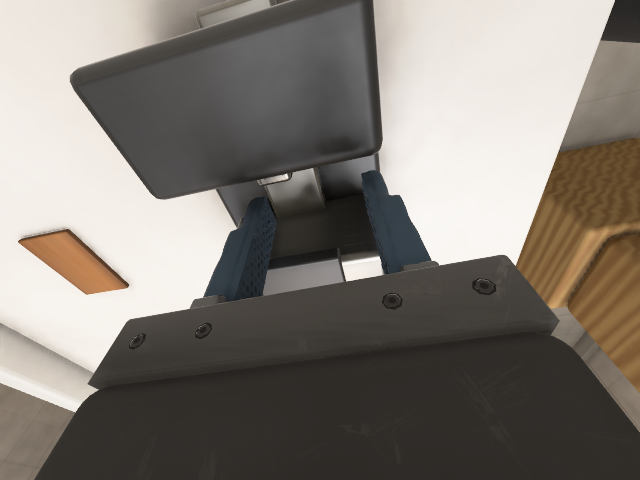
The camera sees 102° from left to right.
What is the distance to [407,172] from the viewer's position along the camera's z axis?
21.9cm

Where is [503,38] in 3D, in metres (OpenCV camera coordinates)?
(0.114, -0.125, 0.161)

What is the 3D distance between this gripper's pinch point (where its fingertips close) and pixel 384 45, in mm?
108

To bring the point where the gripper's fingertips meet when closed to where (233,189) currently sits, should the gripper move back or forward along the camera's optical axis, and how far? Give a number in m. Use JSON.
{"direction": "forward", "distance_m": 0.050}

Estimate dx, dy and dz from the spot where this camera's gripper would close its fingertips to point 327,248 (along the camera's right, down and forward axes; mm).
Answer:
(7, 30, 9)

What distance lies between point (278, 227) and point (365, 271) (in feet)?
0.24

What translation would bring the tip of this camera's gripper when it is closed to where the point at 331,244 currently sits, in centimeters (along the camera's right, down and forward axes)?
(1.0, 2.7, 1.1)

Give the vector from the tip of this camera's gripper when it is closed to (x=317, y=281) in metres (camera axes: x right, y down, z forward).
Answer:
(0.001, 0.050, 0.007)

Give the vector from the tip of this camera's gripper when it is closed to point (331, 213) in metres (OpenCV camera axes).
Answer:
(0.011, 0.005, 0.037)

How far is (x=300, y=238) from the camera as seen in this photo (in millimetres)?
175

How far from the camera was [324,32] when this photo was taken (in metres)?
0.09

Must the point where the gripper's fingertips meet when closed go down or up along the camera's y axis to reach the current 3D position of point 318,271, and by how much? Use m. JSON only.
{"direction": "down", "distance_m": 0.043}

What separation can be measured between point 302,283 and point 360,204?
0.07 metres

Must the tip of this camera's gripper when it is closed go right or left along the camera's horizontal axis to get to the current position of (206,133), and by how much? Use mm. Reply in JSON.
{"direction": "left", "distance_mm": 45}

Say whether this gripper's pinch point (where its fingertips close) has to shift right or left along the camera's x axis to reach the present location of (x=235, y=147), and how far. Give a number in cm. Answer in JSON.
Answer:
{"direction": "left", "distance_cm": 3.4}

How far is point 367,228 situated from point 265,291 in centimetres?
7.7

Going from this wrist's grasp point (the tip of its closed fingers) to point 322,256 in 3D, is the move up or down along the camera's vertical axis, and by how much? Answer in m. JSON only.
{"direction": "down", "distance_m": 0.034}

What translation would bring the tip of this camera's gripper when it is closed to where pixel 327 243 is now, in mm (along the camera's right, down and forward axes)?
(7, 27, 13)

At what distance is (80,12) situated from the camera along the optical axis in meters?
0.15

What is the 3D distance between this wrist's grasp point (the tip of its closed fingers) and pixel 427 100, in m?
0.11
